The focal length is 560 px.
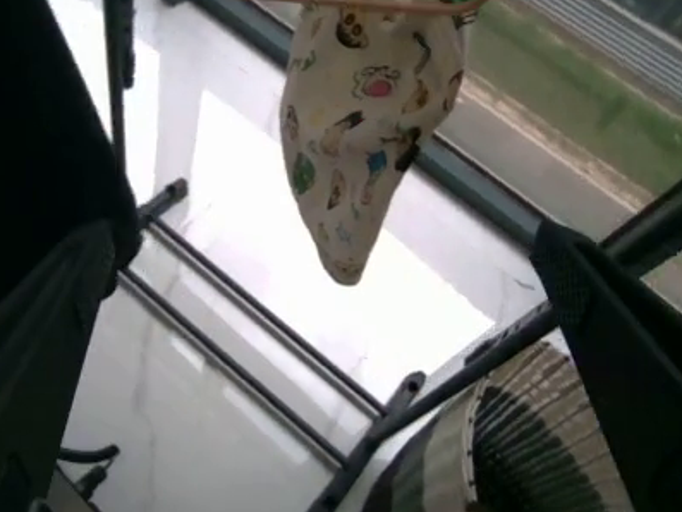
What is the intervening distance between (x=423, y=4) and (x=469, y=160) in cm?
127.4

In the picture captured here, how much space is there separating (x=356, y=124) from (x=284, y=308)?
82.4cm

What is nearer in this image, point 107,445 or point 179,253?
point 107,445

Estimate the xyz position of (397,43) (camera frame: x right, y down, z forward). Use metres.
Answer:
(0.049, -0.188, 0.500)

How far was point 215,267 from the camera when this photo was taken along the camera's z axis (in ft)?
4.15

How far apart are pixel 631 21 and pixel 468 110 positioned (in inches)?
16.99

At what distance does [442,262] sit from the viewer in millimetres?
1490

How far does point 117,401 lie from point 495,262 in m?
1.01

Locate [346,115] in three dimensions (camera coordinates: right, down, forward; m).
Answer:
(0.004, -0.135, 0.542)

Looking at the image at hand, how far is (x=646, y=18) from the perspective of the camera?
3.946 ft

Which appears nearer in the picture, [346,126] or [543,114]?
[346,126]

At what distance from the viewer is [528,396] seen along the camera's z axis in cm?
97.0

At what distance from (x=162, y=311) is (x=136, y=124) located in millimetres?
542

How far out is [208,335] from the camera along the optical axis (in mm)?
1185

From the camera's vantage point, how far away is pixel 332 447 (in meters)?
1.14

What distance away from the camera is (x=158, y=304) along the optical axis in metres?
1.18

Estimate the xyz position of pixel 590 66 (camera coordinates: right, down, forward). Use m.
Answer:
(0.557, -0.429, 1.315)

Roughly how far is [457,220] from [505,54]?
0.44m

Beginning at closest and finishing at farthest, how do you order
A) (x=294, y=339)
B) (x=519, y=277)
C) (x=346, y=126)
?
(x=346, y=126), (x=294, y=339), (x=519, y=277)

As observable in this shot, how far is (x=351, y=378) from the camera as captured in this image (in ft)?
4.02

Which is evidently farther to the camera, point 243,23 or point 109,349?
point 243,23

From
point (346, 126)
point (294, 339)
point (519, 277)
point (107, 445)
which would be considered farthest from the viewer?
point (519, 277)

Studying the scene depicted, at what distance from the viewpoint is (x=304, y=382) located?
1204 millimetres
